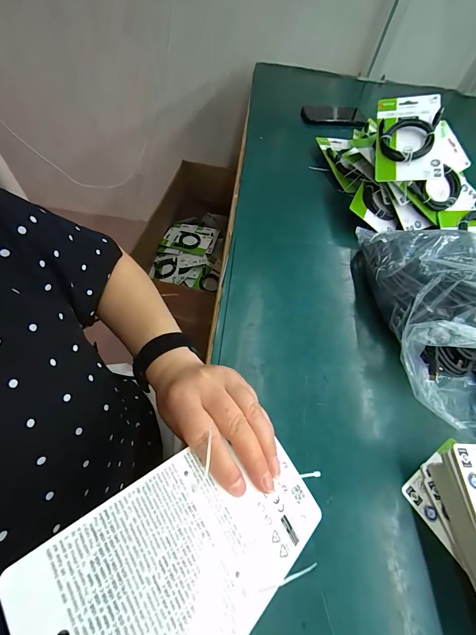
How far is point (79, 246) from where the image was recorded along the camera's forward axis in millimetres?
284

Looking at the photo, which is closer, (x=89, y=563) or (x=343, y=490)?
(x=89, y=563)

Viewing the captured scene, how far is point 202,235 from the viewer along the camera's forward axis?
1083 millimetres

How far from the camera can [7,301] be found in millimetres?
197

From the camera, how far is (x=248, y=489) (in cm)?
20.1

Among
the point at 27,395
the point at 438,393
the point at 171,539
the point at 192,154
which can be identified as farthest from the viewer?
the point at 192,154

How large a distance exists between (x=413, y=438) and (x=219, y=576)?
289 millimetres

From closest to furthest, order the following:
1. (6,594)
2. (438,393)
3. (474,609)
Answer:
(6,594) < (474,609) < (438,393)

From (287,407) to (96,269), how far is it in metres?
0.27

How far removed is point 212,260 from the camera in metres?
1.06

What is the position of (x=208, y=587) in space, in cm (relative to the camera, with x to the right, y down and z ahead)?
(-1.7, 14.9, 15.9)

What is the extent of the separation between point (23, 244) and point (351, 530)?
1.294 ft

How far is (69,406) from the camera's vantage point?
22.4cm

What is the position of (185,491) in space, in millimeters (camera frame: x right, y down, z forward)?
(-33, 110, 181)

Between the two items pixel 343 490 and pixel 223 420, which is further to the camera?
pixel 343 490

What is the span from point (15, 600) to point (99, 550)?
34 mm

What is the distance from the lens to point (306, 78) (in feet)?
2.99

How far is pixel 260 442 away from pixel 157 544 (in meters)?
0.09

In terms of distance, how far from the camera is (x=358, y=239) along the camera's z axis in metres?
0.51

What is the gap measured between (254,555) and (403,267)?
38.0cm

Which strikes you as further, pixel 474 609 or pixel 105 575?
pixel 474 609

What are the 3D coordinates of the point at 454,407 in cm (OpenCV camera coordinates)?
(27.8, 11.5, 36.8)

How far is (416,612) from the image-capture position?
264 millimetres
